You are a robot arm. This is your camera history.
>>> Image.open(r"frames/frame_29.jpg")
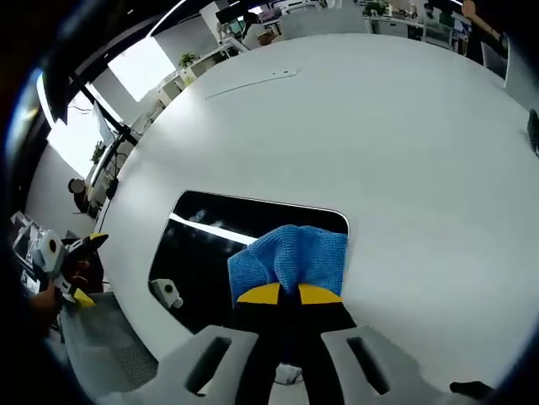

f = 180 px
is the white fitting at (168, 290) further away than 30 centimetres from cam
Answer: no
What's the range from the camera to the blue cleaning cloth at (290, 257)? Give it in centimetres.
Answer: about 11 centimetres
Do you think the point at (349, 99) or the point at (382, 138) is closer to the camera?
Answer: the point at (382, 138)
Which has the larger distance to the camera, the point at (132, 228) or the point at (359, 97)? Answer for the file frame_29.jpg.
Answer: the point at (132, 228)
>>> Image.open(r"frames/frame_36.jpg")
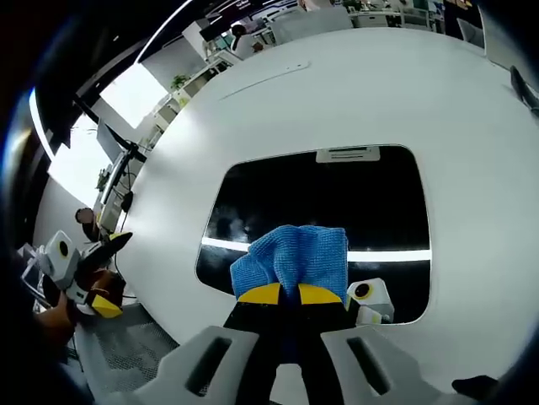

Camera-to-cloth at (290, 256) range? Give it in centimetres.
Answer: about 11 centimetres
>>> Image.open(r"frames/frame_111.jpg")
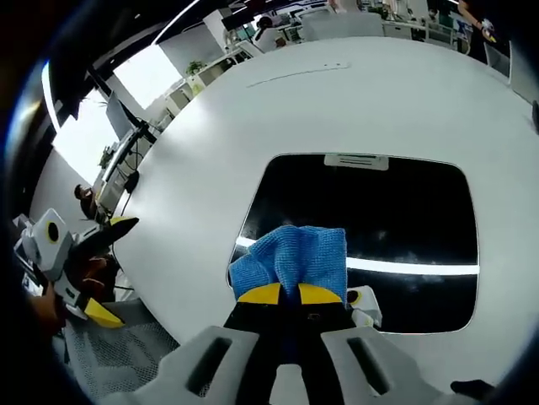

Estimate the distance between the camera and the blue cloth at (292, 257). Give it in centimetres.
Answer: about 11 centimetres
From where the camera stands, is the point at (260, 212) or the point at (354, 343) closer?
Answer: the point at (354, 343)
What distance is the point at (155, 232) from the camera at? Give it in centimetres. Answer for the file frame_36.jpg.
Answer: about 28 centimetres
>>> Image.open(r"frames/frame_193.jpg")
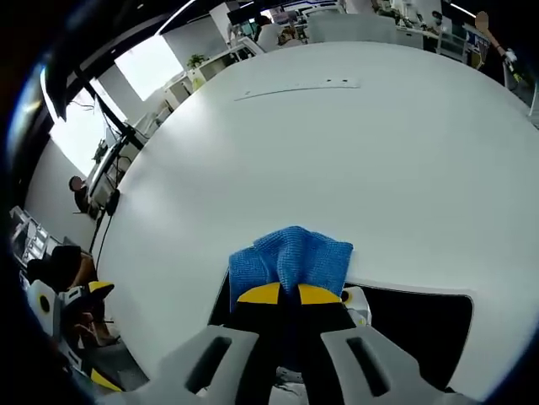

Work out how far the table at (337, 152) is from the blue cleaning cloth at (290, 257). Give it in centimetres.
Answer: about 14 centimetres
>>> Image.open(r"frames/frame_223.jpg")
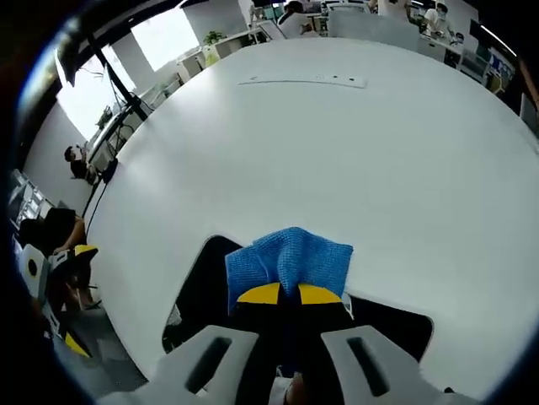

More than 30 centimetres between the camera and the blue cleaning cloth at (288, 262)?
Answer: no
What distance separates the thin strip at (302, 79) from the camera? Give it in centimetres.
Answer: about 30 centimetres
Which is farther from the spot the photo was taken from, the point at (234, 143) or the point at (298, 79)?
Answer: the point at (298, 79)
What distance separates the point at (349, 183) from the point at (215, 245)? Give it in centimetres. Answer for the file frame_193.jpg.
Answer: about 16 centimetres
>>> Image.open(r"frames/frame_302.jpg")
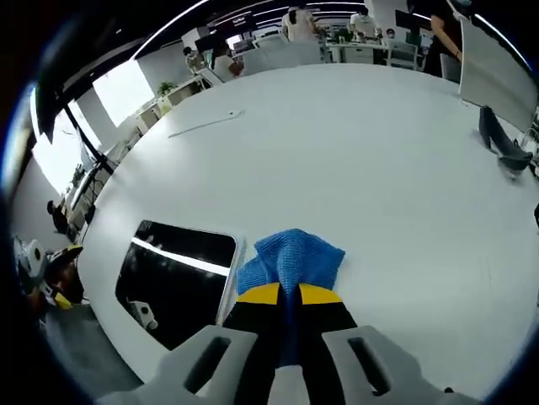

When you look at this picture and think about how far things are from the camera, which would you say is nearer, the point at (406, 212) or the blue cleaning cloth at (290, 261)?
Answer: the blue cleaning cloth at (290, 261)
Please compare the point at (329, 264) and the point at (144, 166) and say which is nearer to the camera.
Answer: the point at (329, 264)
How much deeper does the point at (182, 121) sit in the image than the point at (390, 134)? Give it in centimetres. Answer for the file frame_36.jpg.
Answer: about 45 centimetres
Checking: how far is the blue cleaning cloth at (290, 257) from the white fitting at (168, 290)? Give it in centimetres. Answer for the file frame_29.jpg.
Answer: about 17 centimetres
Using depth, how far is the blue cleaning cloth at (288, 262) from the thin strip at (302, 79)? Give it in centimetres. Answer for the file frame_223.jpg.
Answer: about 36 centimetres
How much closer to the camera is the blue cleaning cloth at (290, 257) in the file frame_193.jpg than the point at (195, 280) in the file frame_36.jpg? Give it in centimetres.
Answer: 7 centimetres
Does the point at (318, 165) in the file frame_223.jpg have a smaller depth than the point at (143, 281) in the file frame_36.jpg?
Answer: yes
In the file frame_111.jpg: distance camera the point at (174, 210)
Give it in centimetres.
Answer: about 26 centimetres
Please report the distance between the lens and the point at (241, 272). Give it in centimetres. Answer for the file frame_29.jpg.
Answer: about 13 centimetres
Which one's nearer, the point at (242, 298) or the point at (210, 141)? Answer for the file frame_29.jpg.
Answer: the point at (242, 298)
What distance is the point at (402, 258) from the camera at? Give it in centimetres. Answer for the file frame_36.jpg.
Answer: about 10 centimetres
